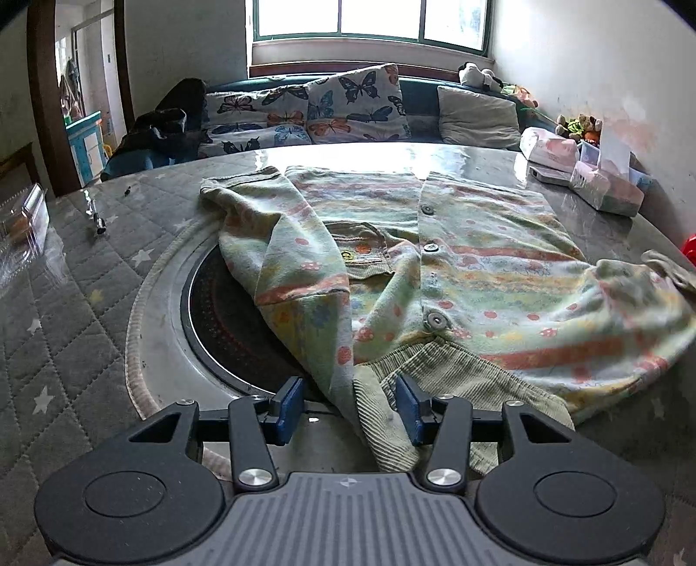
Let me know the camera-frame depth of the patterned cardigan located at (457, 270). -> Depth: 24.9 cm.
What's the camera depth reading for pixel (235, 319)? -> Around 21.2 cm.
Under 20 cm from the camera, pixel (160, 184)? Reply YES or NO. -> NO
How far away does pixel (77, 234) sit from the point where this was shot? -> Pixel (77, 234) sits about 29.8 cm away.
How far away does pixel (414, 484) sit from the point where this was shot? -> It's roughly 6.0 cm from the lens.
